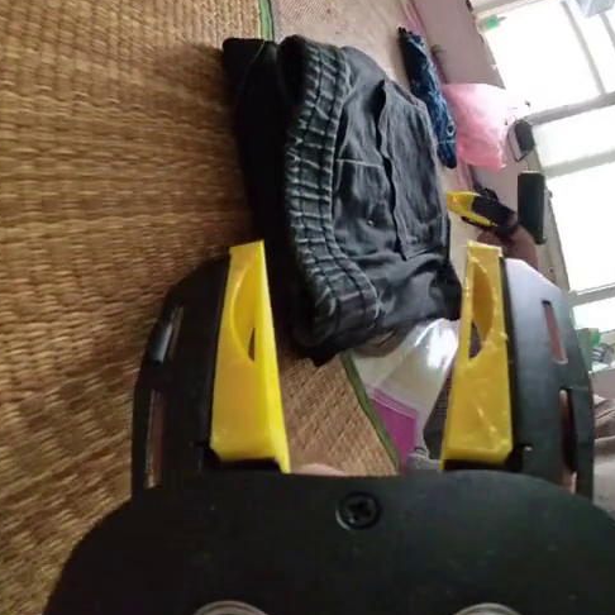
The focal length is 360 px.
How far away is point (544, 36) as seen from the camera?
1334 mm

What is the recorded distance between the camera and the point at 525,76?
1482mm

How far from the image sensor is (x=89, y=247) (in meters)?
0.131

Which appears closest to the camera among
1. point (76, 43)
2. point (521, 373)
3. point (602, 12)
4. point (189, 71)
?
point (521, 373)

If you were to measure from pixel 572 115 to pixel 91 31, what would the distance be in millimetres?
2203

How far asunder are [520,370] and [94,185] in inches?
6.50

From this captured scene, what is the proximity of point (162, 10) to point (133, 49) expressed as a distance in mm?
45

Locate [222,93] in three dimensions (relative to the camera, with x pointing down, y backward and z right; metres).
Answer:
(-0.137, -0.206, -0.062)

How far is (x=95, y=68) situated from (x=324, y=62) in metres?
0.139

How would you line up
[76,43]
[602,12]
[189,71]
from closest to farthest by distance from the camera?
[76,43], [189,71], [602,12]

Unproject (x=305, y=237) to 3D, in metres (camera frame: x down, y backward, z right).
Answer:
(-0.038, -0.194, -0.002)

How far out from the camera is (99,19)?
0.125 metres

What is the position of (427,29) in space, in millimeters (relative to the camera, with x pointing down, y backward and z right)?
(-1530, -1503, 625)

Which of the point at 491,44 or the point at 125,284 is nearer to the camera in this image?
the point at 125,284

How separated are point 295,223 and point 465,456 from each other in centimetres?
15.2

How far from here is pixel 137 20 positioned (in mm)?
145

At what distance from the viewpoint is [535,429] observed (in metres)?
0.063

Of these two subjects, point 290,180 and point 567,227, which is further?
point 567,227

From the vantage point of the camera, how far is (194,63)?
184 millimetres

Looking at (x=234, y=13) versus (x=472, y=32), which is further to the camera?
(x=472, y=32)

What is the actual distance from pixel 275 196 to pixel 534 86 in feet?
7.060

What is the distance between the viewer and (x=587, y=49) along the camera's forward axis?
1244 millimetres

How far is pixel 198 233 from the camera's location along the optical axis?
0.182 m
